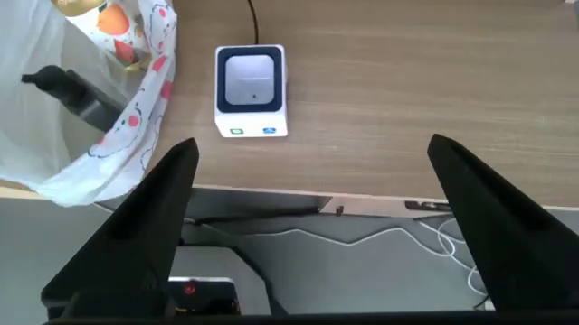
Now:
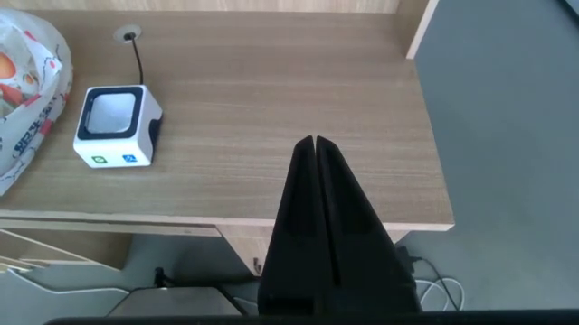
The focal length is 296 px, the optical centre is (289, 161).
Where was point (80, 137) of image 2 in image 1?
[220, 109]
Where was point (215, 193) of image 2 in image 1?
[360, 169]
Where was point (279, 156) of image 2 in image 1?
[421, 128]
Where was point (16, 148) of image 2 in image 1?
[149, 118]
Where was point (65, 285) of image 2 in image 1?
hidden
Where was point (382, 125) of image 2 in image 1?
[533, 92]
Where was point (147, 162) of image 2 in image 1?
[285, 134]
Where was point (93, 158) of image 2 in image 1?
[231, 130]
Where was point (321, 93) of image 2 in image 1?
[462, 50]
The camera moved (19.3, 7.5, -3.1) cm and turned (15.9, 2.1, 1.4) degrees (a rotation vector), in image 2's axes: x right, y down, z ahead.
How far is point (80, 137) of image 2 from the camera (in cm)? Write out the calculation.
Same point in image 1: (220, 109)
Lens distortion: small
Without the rotation = (220, 109) rotated by (-15.9, -2.1, -1.4) degrees = (209, 194)
Disparity in x = 209 − 80 = 129 px
Pixels from centre = 209 − 289 = -80 px
Depth = (focal length × move right − pixels from centre × move ahead) / disparity = (296 × 19.3 − (-80) × (-3.1)) / 129 = (5712.8 − 248) / 129 = 5464.8 / 129 = 42.4 cm
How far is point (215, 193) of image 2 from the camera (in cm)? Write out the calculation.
Same point in image 1: (360, 169)
Lens distortion: small
Without the rotation = (360, 169) rotated by (-15.9, -2.1, -1.4) degrees = (353, 252)
Disparity in x = 353 − 215 = 138 px
Pixels from centre = 353 − 289 = 64 px
Depth = (focal length × move right − pixels from centre × move ahead) / disparity = (296 × 19.3 − 64 × (-3.1)) / 138 = (5712.8 − (-198.4)) / 138 = 5911.2 / 138 = 42.8 cm
